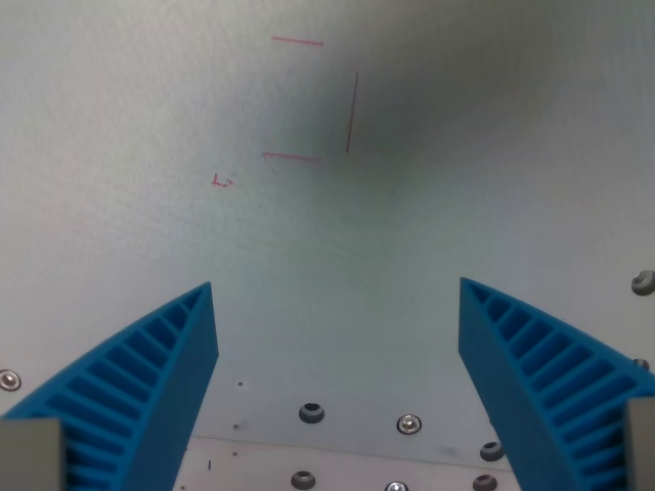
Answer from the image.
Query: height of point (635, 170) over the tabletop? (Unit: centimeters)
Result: 0.0 cm
